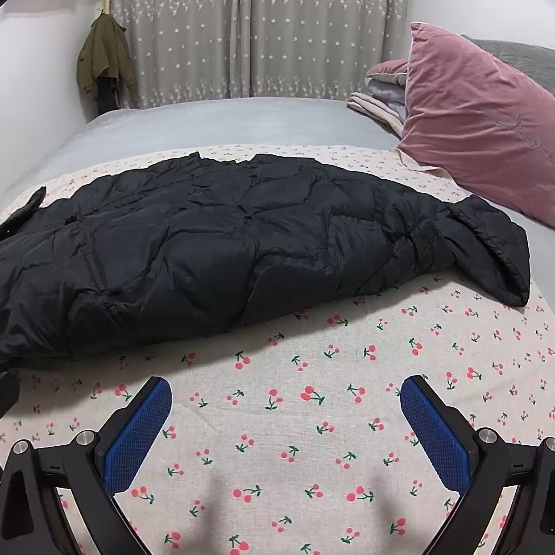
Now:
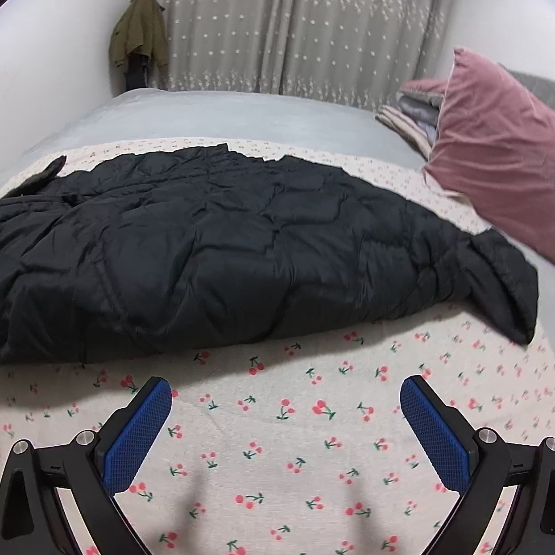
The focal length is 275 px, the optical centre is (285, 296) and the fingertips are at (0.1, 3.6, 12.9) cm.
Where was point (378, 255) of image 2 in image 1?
[348, 228]
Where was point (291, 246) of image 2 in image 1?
[262, 228]
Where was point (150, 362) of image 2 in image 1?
[140, 368]
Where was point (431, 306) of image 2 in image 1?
[414, 277]
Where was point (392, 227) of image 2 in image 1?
[364, 203]
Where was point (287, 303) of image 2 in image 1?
[254, 274]
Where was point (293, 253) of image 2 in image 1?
[263, 233]
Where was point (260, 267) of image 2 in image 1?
[228, 244]
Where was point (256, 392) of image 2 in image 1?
[243, 386]
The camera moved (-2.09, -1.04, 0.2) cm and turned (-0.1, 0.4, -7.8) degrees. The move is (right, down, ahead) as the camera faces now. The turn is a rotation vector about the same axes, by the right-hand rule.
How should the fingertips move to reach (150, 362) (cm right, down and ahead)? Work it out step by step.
In image 1: (140, 368)
Lens distortion: too large to triangulate
Depth ~ 20.3 cm
Right of the camera ~ -11.2 cm
Down from the camera ~ 5.5 cm
Offset = (right, down, depth) - fingertips = (-11.2, 5.5, 20.3) - (0.1, 3.6, 12.9) = (-11.3, 1.9, 7.4) cm
If I closed now, would that point be between the fingertips? no
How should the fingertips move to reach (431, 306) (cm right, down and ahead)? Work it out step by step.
In image 1: (414, 277)
Lens distortion: too large to triangulate
Depth ~ 27.3 cm
Right of the camera ~ 16.1 cm
Down from the camera ~ 1.1 cm
Offset = (right, down, depth) - fingertips = (16.1, 1.1, 27.3) - (0.1, 3.6, 12.9) = (16.0, -2.5, 14.4) cm
If I closed now, would that point be between the fingertips? no
